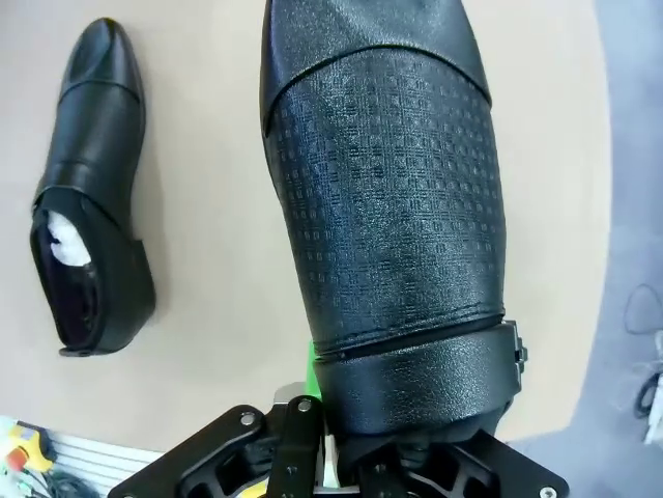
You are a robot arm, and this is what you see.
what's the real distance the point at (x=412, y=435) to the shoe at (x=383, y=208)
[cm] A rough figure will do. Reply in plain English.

The estimated distance from the shoe at (x=383, y=208) to the point at (x=412, y=435) is 5 cm.

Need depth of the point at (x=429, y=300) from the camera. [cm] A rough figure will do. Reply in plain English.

The estimated depth of the point at (x=429, y=300) from the camera is 8 cm.

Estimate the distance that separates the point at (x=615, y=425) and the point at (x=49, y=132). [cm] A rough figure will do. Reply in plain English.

Taking depth into account, the point at (x=615, y=425) and the point at (x=49, y=132) are 226 cm apart.

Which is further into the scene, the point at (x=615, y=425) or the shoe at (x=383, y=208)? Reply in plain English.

Of the two, the point at (x=615, y=425) and the shoe at (x=383, y=208), the farther is the point at (x=615, y=425).

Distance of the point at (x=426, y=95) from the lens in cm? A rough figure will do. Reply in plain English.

The camera's distance to the point at (x=426, y=95) comes out to 8 cm.

